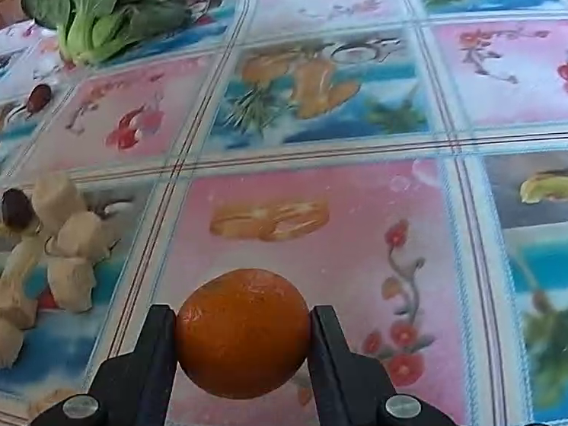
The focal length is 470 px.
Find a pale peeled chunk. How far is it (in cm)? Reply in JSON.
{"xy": [71, 278], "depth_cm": 19.4}
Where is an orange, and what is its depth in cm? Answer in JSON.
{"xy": [244, 325], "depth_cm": 10.0}
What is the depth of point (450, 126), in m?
0.222
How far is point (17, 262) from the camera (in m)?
0.239
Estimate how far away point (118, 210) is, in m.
0.246
